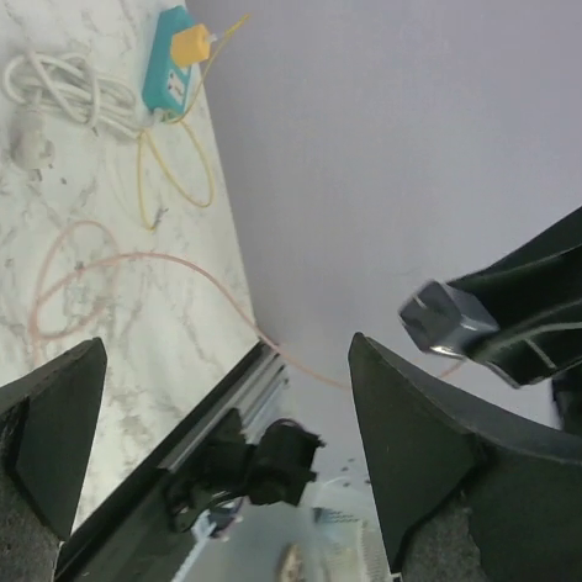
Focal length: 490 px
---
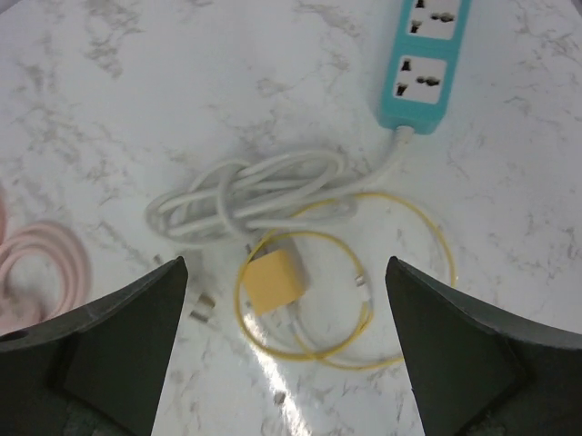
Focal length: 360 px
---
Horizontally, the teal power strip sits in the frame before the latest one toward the left.
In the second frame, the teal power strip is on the right.
